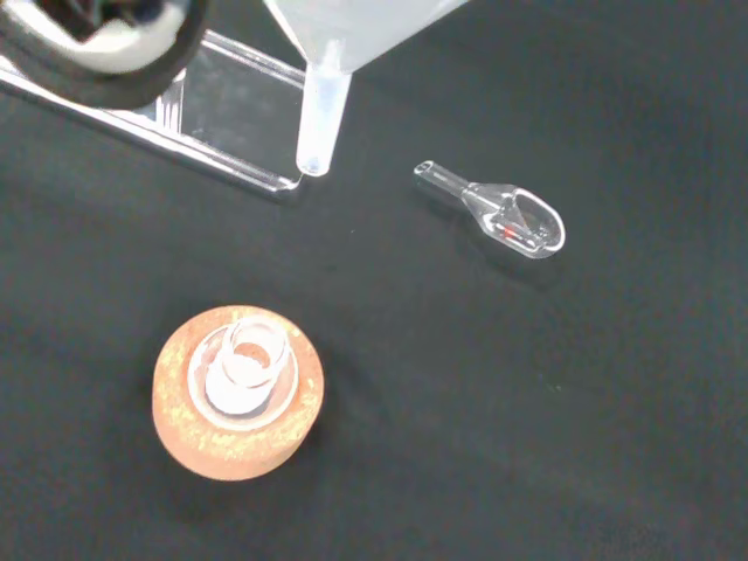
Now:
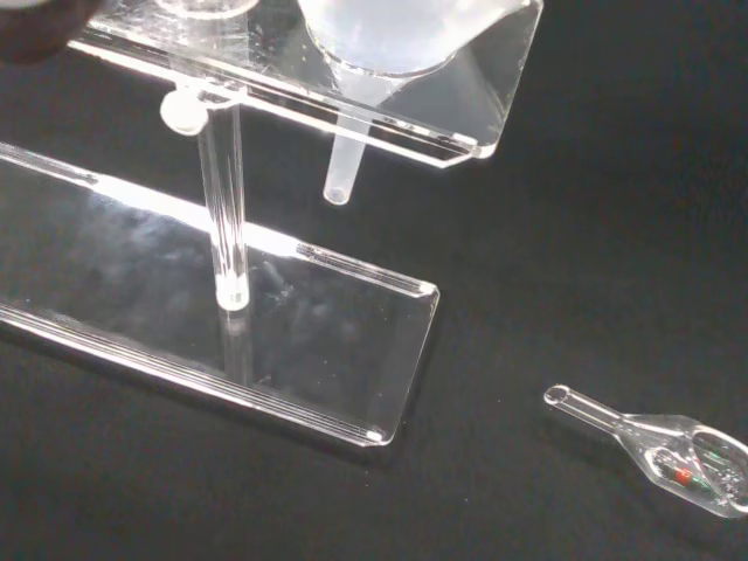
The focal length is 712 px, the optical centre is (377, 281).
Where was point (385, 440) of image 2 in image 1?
[292, 183]
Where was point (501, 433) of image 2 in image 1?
[381, 192]
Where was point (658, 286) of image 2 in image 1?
[507, 111]
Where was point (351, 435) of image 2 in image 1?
[265, 180]
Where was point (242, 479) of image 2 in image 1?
[179, 198]
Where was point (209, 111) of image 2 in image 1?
out of view
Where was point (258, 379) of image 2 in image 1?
[191, 132]
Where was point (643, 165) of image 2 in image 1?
[506, 25]
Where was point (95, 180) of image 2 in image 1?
out of view
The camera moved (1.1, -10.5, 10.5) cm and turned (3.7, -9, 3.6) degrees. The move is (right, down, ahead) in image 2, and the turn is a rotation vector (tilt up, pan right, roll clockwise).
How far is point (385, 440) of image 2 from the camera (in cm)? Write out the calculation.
In image 1: (292, 183)
Lens distortion: small
Without the rotation = (292, 183) rotated by (-3.7, 9, -3.6) degrees = (400, 232)
Disparity in y = 232 − 440 = -208 px
Pixels from centre = 232 − 281 = -49 px
Depth = (focal length × move down − pixels from centre × move ahead) ÷ disparity = (712 × (-10.5) − (-49) × 10.5) ÷ (-208) = (-7476 − (-514.5)) ÷ (-208) = -6961.5 ÷ (-208) = 33.5 cm
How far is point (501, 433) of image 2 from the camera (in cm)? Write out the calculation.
In image 1: (381, 192)
Lens distortion: small
Without the rotation = (381, 192) rotated by (-3.7, 9, -3.6) degrees = (489, 234)
Disparity in y = 234 − 433 = -199 px
Pixels from centre = 234 − 281 = -47 px
Depth = (focal length × move down − pixels from centre × move ahead) ÷ disparity = (712 × (-10.5) − (-47) × 10.5) ÷ (-199) = (-7476 − (-493.5)) ÷ (-199) = -6982.5 ÷ (-199) = 35.1 cm
